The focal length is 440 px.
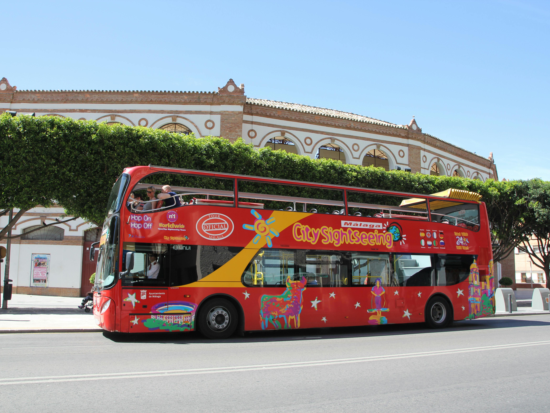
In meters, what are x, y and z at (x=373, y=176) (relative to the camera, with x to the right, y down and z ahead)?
(5.05, -1.52, 22.57)

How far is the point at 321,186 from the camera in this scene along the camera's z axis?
450 inches

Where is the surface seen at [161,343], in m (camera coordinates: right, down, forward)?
(-2.45, 2.95, 9.33)

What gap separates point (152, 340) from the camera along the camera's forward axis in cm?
982

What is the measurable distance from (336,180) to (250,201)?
4.39 meters

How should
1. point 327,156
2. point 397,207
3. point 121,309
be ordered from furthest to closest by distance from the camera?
point 327,156 > point 397,207 > point 121,309

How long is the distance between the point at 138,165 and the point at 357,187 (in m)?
8.76

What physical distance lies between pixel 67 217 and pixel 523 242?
28.7 metres

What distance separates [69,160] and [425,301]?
13906 millimetres

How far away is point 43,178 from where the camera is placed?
16622mm

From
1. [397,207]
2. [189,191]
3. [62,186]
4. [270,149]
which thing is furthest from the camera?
[270,149]

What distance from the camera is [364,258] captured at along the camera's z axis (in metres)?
11.9

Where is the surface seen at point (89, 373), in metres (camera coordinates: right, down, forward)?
(-2.61, 2.34, 6.03)

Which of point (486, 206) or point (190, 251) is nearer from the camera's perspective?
point (190, 251)

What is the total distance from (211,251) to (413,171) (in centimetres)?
2411

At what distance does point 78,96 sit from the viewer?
25542 mm

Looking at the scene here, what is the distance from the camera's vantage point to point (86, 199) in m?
17.4

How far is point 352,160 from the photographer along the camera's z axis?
29519 millimetres

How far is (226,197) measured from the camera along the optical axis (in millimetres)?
20782

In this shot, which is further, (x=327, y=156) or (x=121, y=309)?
(x=327, y=156)

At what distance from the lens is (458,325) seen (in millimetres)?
14101

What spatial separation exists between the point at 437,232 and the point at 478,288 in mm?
2457

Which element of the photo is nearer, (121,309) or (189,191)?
(121,309)
